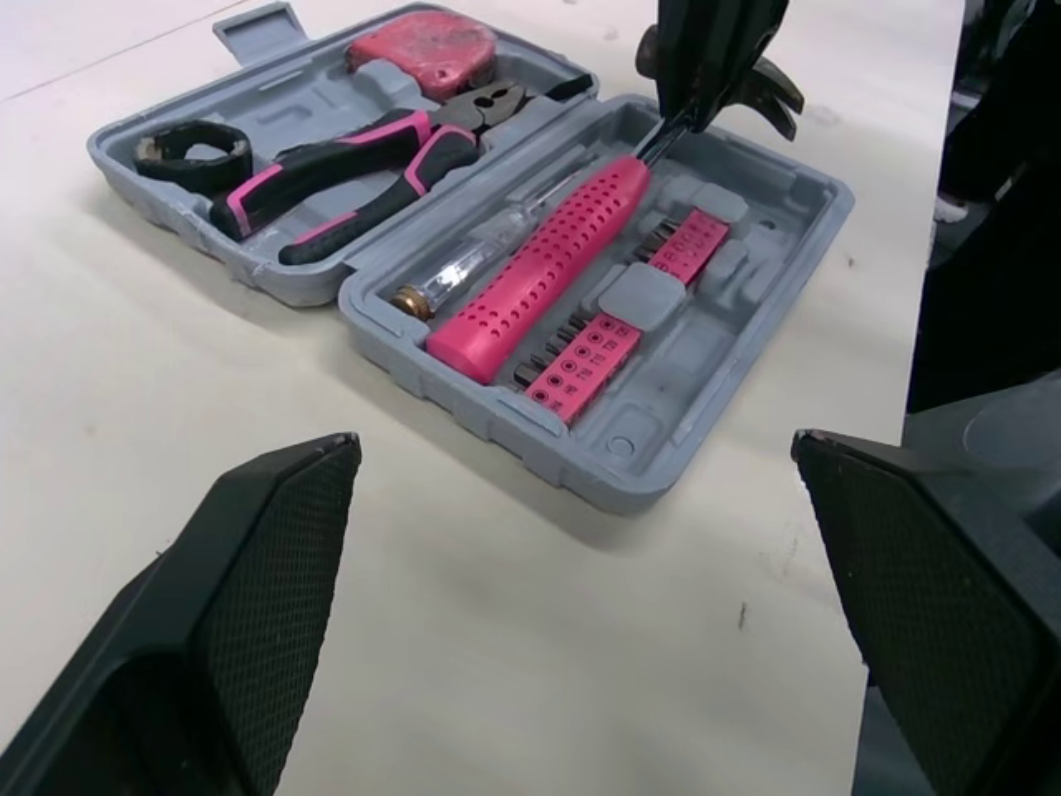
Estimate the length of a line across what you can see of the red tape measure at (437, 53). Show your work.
True span ≈ 6.2 cm
Opposite edges: (372, 31), (490, 72)
Span in the image = √((490 − 372)² + (72 − 31)²) = 125 px
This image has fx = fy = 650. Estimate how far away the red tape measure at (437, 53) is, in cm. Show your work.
Distance = focal length × true span ÷ span in the image = 650 × 6.2 ÷ 125 = 32.2 cm
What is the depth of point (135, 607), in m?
0.058
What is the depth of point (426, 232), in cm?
22.8
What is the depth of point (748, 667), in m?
0.159
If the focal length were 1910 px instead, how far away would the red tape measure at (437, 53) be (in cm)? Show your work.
Distance = focal length × true span ÷ span in the image = 1910 × 6.2 ÷ 125 = 94.7 cm
